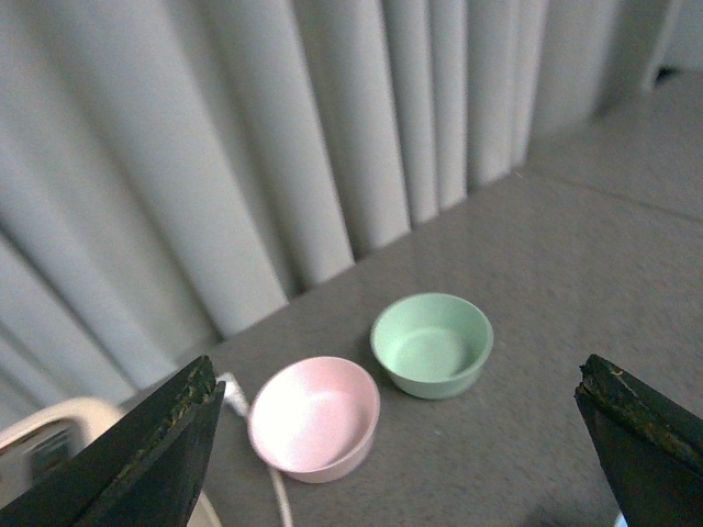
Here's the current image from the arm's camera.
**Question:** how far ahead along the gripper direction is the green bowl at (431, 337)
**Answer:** Counting only the direction the gripper points, the green bowl at (431, 337) is ahead of the jaw tips by 0.316 m.

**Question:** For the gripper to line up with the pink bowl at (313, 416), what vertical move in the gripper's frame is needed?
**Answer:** Seen from the wrist camera, the pink bowl at (313, 416) sits off the gripper axis vertically, at 0.278 m down.

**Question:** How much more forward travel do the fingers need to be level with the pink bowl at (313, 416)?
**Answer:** Only counting the approach direction, the pink bowl at (313, 416) is forward of the fingertip plane by 0.230 m.

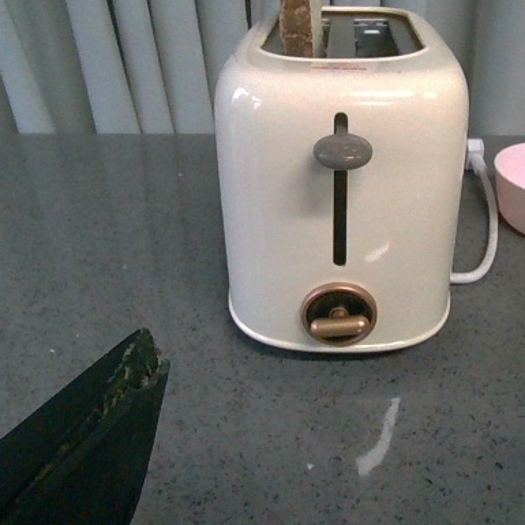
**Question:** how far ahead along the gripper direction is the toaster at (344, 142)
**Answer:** Counting only the direction the gripper points, the toaster at (344, 142) is ahead of the jaw tips by 0.128 m.

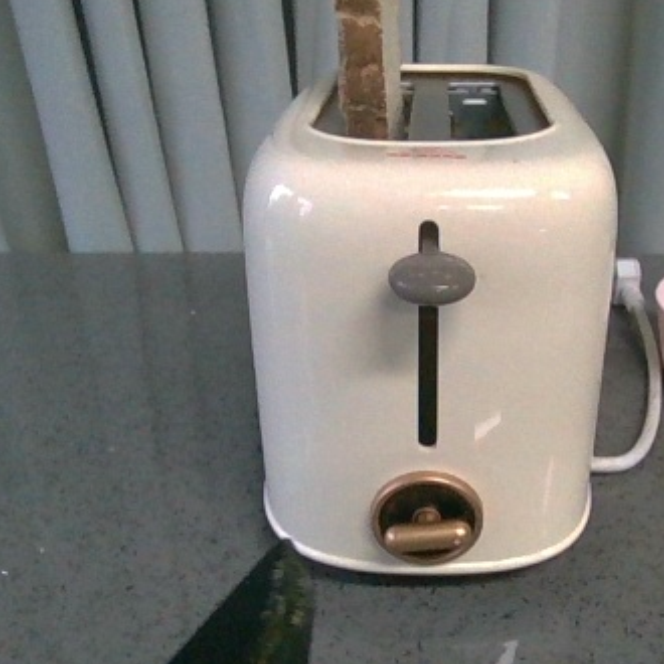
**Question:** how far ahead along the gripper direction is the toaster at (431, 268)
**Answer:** Counting only the direction the gripper points, the toaster at (431, 268) is ahead of the jaw tips by 0.126 m.

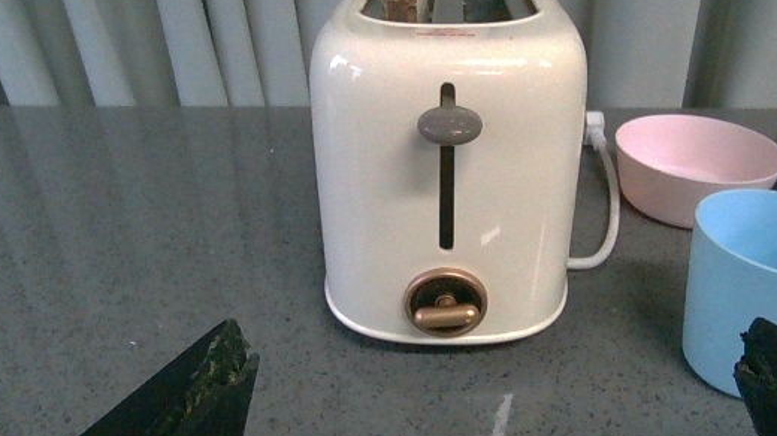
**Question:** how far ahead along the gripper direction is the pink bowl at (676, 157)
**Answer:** Counting only the direction the gripper points, the pink bowl at (676, 157) is ahead of the jaw tips by 0.364 m.

